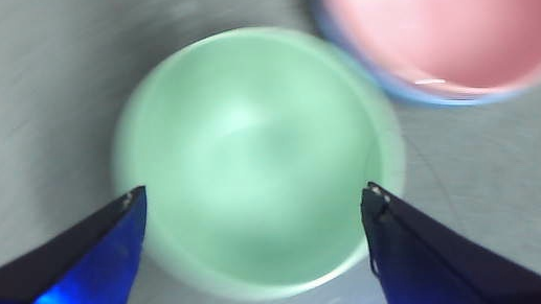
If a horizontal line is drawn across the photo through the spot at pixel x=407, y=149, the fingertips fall below it.
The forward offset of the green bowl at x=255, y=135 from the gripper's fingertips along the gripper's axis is 7.9 inches.
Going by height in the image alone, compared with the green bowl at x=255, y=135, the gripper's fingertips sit lower.
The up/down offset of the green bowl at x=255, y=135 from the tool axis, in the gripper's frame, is 2.7 inches down.
